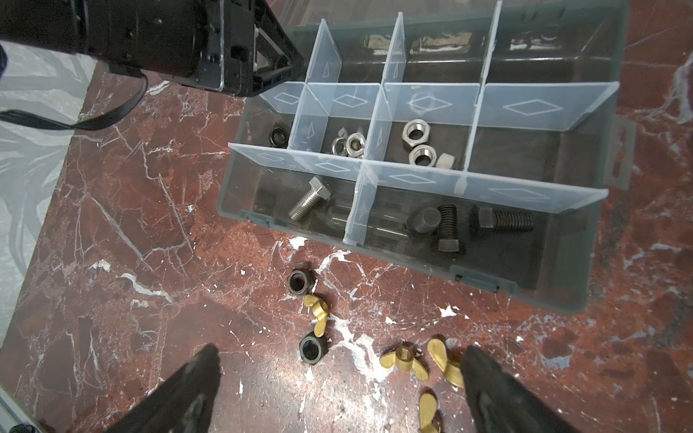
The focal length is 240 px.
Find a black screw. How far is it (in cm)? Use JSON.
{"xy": [487, 220], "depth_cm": 18.5}
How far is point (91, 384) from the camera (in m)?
0.344
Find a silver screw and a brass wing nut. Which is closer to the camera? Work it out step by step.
Silver screw: at (318, 193), depth ~ 24.1 cm
Brass wing nut: at (400, 358), depth ~ 19.9 cm
Compare the depths: 19.9 < 24.1
Closer: brass wing nut
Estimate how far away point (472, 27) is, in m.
0.202
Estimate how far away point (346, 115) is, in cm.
26.3
